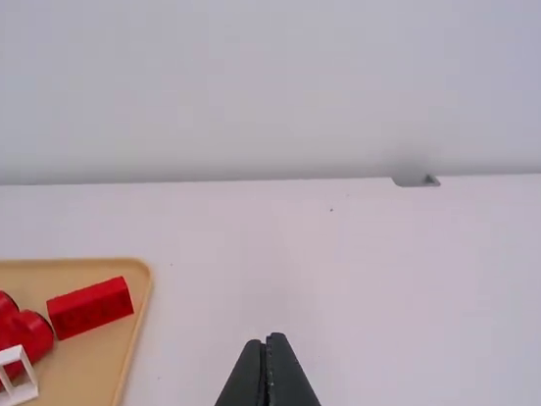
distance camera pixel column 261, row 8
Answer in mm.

It's roughly 477 millimetres from the lens.

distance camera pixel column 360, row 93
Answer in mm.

It's roughly 538 millimetres from the lens.

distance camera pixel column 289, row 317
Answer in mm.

It's roughly 343 millimetres from the lens.

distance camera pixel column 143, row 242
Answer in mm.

It's roughly 434 millimetres from the lens.

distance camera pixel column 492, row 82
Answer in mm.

It's roughly 541 millimetres from the lens.

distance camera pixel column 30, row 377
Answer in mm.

It's roughly 261 millimetres from the lens.

